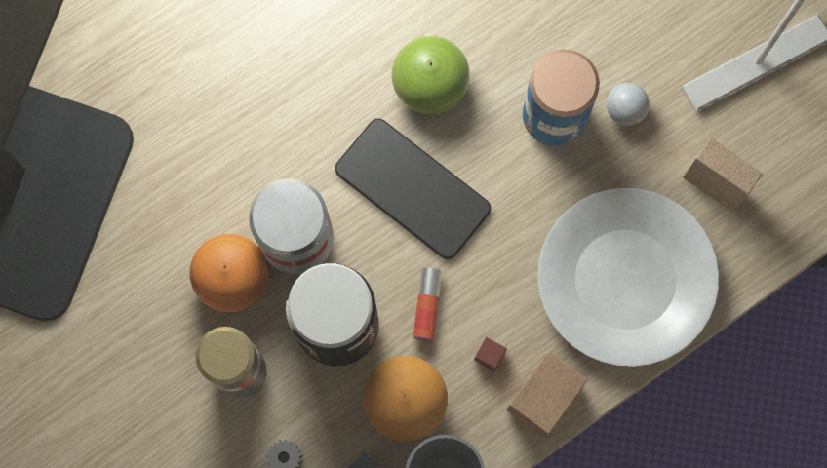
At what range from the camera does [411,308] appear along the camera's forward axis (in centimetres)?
162.5

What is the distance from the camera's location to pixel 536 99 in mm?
1542

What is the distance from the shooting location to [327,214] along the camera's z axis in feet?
5.035

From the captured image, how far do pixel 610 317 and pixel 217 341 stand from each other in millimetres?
395

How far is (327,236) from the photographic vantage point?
5.126 ft

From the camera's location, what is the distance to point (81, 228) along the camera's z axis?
1.632 metres

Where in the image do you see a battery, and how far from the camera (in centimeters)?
[427, 304], 160.4 centimeters

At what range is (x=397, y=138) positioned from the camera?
1.650 meters

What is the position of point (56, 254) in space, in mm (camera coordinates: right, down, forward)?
(-355, 21, 1627)

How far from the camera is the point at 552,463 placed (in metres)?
2.321

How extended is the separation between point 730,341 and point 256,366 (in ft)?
3.375

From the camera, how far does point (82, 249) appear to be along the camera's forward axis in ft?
5.341

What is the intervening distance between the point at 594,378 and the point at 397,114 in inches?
13.05

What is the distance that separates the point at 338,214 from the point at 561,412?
0.302 meters

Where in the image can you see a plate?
(628, 277)

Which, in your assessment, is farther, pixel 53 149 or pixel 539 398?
pixel 53 149

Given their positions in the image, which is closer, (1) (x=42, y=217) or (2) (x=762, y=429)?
(1) (x=42, y=217)

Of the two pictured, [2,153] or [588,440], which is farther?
[588,440]

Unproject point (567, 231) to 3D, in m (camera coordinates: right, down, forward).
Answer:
(0.152, -0.002, 1.622)
